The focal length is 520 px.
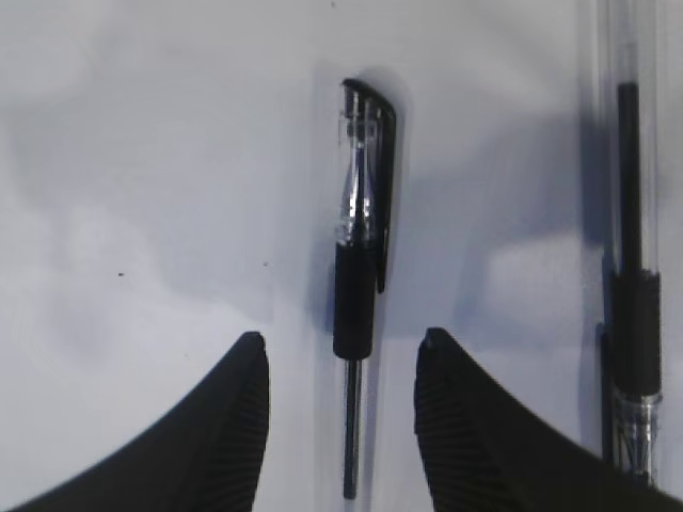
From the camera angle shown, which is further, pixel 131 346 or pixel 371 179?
pixel 131 346

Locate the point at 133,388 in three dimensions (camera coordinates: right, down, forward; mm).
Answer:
(-60, 44, 152)

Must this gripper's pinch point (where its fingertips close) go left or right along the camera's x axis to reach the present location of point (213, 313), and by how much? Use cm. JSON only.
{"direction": "left", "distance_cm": 3.4}

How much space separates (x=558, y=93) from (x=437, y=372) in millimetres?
67

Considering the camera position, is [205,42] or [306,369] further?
[306,369]

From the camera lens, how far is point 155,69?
0.125m

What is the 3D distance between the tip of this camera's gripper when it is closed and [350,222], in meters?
0.029

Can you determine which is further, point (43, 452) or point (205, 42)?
point (43, 452)

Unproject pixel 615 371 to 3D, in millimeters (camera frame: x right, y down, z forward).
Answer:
(65, 33, 127)

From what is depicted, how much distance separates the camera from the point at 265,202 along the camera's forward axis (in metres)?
0.131

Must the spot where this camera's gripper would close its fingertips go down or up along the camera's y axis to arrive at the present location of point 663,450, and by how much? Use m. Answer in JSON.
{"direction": "down", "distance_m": 0.031}

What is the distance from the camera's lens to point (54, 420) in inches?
6.26

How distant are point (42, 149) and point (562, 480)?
5.30 inches

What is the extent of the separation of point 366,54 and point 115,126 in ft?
0.209

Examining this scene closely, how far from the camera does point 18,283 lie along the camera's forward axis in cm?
14.6

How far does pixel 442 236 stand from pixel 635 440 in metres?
0.069

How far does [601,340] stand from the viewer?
0.427ft

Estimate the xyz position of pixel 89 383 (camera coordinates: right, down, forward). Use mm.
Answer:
(-74, 43, 153)

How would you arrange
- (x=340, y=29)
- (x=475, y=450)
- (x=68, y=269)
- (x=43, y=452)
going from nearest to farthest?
1. (x=475, y=450)
2. (x=340, y=29)
3. (x=68, y=269)
4. (x=43, y=452)

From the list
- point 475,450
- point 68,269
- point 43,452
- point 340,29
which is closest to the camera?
point 475,450

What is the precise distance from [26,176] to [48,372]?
58 millimetres

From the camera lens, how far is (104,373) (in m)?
0.152

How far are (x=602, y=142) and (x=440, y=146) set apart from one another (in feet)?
0.116

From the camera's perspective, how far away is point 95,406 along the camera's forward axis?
0.156 m

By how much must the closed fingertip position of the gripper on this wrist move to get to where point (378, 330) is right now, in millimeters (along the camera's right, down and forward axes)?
(10, -1, 17)

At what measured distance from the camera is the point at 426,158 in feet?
0.404

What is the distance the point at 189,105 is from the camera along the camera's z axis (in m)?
0.126
